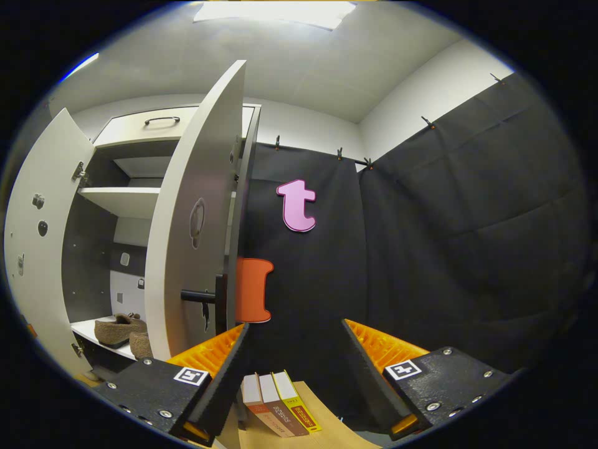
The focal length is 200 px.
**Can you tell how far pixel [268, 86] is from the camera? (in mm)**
1585 millimetres.

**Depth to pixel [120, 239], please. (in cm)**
51.9 centimetres.

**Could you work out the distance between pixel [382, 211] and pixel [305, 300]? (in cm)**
61.6 centimetres.

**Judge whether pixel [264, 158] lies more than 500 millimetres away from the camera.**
Yep.

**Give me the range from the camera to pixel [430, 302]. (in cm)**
56.4 centimetres.

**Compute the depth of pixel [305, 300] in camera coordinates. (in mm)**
804 millimetres.

